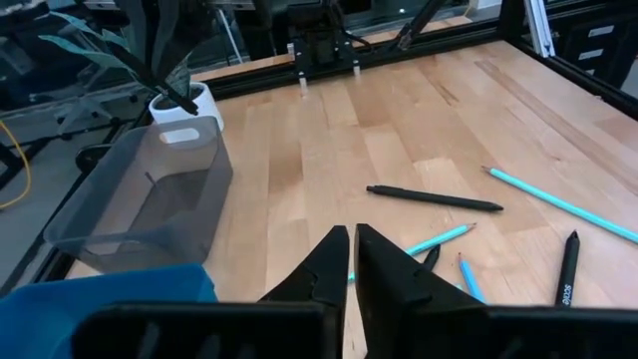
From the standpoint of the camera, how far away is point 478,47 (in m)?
0.627

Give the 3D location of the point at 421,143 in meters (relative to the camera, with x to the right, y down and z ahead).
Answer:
(0.135, -0.054, 0.439)

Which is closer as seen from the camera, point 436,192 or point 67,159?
point 436,192

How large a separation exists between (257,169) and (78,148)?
262.2 cm

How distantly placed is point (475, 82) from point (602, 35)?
0.337 m

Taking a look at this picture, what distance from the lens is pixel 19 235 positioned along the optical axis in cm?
173.8

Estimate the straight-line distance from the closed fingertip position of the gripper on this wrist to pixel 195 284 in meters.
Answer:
0.219

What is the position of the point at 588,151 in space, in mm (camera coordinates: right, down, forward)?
(312, -37, 374)

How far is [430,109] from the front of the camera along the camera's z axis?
0.495 m

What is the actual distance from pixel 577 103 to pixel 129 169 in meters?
0.618

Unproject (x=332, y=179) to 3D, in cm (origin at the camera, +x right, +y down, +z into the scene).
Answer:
(1.3, -0.3, 41.5)

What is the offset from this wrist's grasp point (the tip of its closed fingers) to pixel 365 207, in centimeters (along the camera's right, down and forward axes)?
(4.0, 1.0, 26.1)

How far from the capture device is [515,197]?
1.123 ft

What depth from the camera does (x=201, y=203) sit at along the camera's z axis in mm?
340

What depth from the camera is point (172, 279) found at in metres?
0.276

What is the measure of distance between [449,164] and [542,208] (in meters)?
0.111

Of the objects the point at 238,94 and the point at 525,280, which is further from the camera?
the point at 238,94

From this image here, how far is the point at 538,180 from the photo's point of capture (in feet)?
1.161

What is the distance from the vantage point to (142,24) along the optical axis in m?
0.289

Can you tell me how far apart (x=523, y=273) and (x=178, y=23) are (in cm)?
38.0

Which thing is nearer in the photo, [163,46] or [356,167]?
[163,46]

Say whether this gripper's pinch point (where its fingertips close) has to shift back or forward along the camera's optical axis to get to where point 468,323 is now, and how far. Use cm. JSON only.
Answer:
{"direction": "back", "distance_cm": 7.0}

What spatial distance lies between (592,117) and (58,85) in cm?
343.3

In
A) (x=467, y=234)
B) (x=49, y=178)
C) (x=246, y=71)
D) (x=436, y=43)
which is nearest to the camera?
(x=467, y=234)

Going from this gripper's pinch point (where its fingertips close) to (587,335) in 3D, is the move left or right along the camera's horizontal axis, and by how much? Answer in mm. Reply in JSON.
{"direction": "right", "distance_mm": 19}

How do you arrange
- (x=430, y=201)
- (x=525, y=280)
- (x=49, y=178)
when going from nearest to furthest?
(x=525, y=280) → (x=430, y=201) → (x=49, y=178)

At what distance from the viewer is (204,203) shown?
346mm
